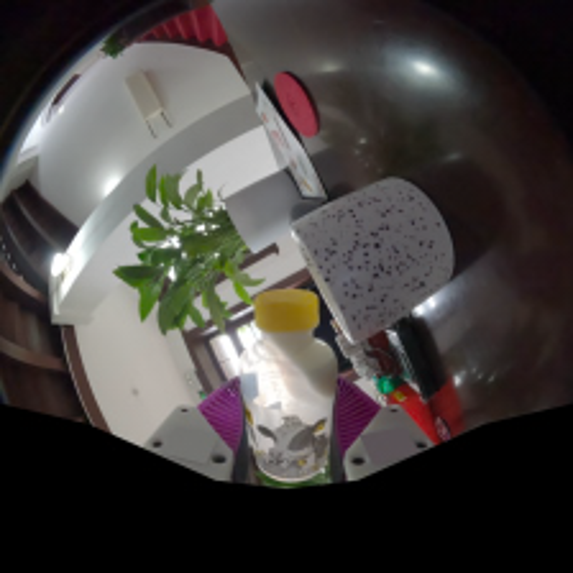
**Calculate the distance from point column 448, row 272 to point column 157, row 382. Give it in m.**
3.53 meters.

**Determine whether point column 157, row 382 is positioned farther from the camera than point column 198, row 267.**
Yep.

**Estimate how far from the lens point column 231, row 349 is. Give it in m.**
3.70 meters.

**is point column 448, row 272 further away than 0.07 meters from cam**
Yep.

